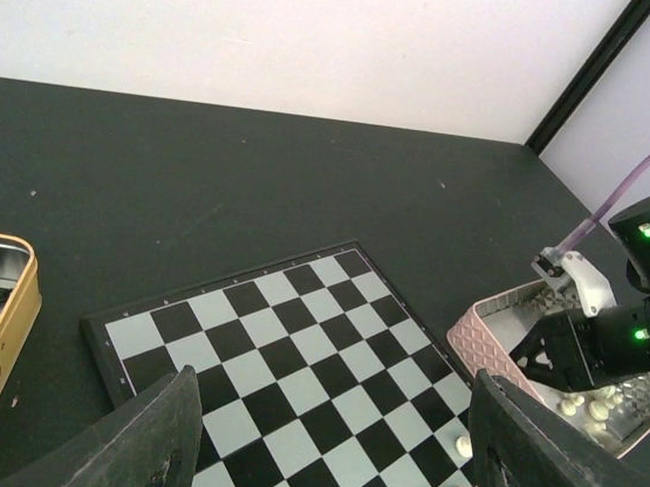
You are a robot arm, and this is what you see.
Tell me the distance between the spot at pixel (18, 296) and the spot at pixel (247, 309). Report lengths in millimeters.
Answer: 165 mm
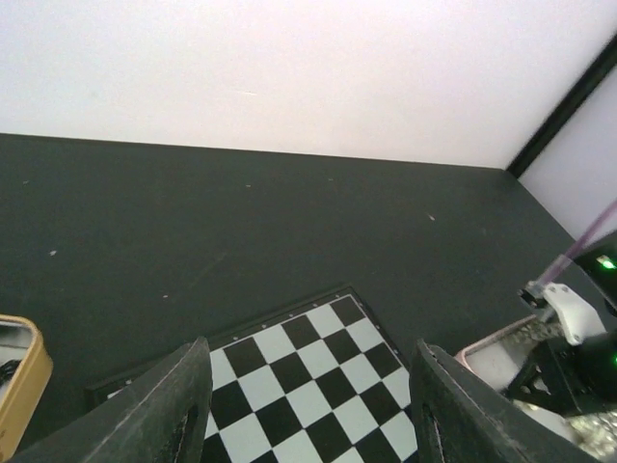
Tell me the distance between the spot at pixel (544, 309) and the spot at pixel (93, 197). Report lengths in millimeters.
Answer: 514 mm
